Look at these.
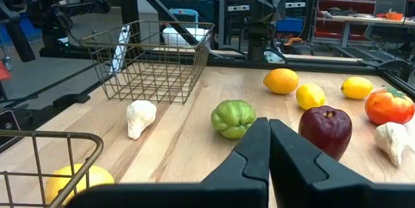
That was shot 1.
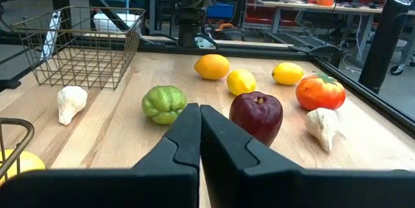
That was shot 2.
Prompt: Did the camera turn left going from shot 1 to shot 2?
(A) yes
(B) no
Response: (B)

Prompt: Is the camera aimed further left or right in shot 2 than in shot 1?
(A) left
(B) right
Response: (B)

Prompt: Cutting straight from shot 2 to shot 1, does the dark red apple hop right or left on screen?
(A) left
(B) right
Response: (B)

